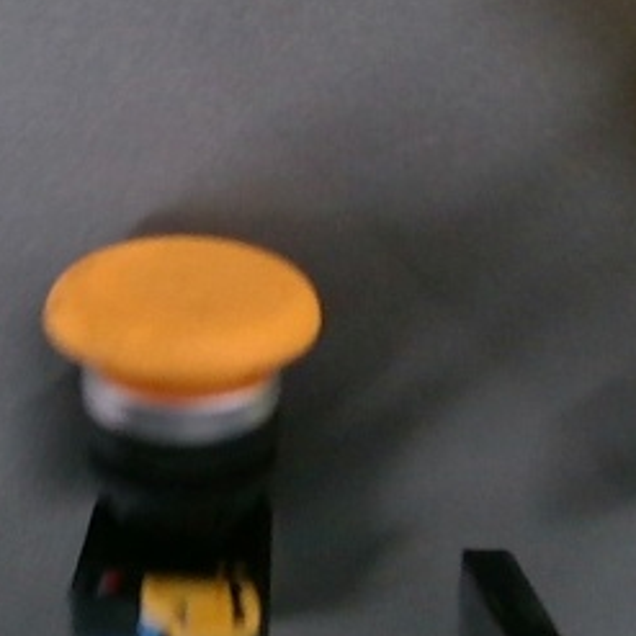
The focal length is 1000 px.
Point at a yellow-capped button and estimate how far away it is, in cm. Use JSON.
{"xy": [168, 315], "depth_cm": 13.6}
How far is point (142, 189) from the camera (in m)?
0.156
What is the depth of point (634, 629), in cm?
17.9
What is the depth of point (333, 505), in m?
0.173
